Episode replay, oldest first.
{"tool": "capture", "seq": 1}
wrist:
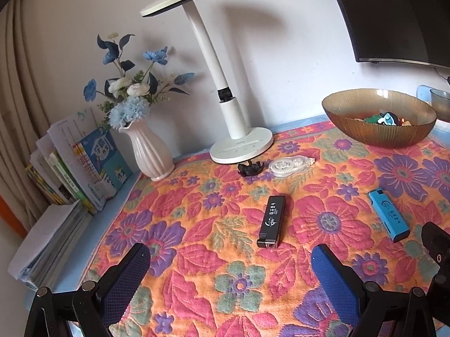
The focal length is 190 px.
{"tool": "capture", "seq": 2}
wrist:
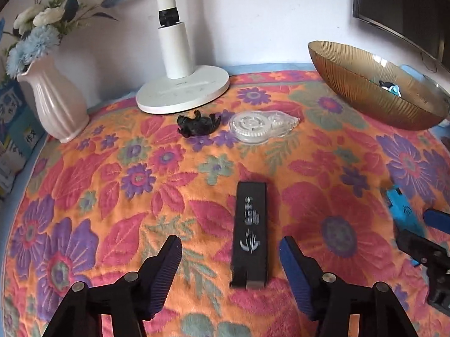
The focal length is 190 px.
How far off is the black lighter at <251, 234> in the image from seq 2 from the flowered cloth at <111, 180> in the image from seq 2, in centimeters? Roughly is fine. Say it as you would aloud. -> Sixteen centimetres
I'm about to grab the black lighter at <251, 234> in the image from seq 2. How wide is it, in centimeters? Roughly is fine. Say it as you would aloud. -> Two centimetres
